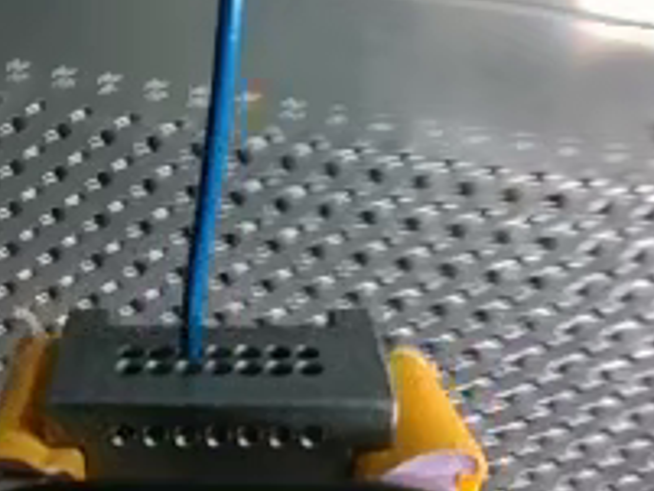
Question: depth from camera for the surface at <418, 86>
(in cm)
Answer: 42.6 cm.

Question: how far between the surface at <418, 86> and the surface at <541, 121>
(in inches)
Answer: 2.2 in.

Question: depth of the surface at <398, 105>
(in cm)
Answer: 42.8 cm.

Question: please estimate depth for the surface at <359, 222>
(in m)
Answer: 0.445 m.

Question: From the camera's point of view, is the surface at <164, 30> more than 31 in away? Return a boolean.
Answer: False

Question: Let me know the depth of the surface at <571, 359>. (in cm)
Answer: 47.6 cm.

